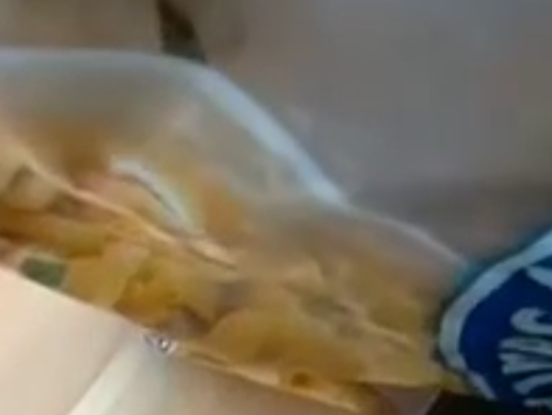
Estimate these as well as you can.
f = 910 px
What's the camera's distance to point column 169, row 189?

around 2.9in

Find the depth of point column 410, row 360.

around 3.6in

Estimate how far point column 357, row 65 lies from point column 214, row 371 in the physical scene.

around 2.5in

